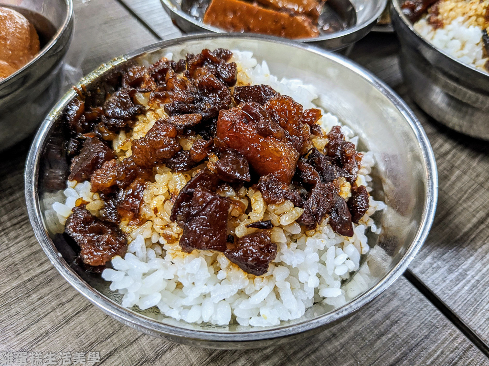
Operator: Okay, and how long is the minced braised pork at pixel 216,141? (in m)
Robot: It's about 0.093 m long.
